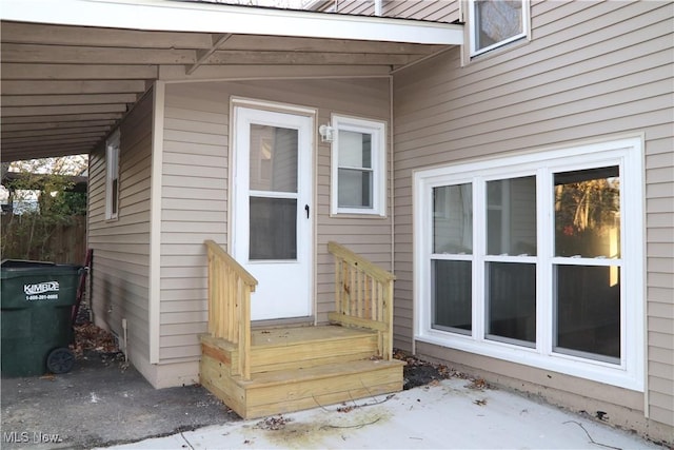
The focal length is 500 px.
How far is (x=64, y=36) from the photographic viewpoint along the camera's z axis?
3.26 meters

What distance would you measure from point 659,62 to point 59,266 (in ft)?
16.7

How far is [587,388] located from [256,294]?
281cm

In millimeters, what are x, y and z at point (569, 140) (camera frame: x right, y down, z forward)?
(1764, -640, 3791)

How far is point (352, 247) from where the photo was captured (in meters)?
5.20

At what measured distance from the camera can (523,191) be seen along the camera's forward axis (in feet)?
13.8

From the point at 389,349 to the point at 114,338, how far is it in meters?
3.37

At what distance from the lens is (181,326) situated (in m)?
4.27

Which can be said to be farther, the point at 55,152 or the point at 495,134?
the point at 55,152

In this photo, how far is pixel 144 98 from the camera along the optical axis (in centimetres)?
469

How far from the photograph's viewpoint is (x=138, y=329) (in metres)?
4.63

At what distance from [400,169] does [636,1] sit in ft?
8.41

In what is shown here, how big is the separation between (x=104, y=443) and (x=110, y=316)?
10.3 ft

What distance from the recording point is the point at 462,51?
15.4ft

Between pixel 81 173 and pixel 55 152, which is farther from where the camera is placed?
pixel 81 173

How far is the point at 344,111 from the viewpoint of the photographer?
5.17 m

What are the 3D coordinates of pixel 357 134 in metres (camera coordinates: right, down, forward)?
(0.22, -0.97, 5.37)

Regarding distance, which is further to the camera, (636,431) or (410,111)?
(410,111)

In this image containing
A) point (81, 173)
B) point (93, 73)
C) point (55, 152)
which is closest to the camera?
point (93, 73)

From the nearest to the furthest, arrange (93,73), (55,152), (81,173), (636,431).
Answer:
(636,431), (93,73), (55,152), (81,173)

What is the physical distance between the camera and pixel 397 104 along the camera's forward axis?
5449 millimetres

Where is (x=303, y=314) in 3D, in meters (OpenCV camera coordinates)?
(-0.32, 0.87, 4.86)

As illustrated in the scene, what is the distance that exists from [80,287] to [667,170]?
608cm
